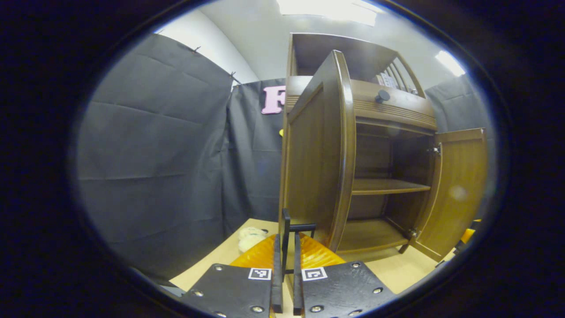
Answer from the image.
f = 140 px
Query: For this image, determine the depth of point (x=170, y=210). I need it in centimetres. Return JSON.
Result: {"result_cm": 63.6}
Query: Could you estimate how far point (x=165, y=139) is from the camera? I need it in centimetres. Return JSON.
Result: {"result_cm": 62.6}
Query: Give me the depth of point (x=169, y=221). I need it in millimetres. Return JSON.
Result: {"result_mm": 603}
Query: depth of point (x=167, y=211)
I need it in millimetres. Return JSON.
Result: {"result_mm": 612}
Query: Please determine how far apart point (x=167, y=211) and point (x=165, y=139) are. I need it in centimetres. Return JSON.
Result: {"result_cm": 50.7}
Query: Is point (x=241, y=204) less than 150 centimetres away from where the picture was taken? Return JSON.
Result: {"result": true}
